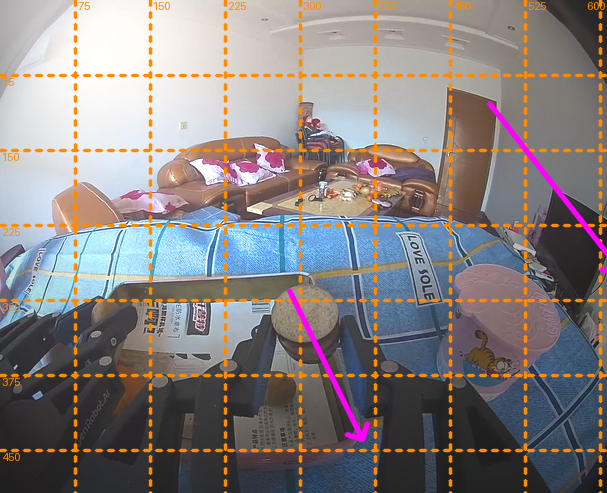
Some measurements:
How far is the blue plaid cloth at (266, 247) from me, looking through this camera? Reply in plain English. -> Its depth is about 254 millimetres.
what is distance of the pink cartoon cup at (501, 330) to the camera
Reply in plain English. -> About 103 millimetres.
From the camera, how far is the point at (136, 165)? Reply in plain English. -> I'd say 1740 millimetres.
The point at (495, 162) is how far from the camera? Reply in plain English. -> Looks like 2686 millimetres.
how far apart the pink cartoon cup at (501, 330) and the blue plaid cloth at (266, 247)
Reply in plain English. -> approx 232 millimetres
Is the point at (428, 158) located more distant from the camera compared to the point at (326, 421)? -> Yep.
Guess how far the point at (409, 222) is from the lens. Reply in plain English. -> About 287 millimetres.
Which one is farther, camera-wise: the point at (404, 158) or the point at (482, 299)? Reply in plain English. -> I'd go with the point at (404, 158).
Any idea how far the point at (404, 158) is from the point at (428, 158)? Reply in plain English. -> 610 millimetres or so.
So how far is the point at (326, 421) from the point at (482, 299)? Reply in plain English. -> Straight line: 137 millimetres.
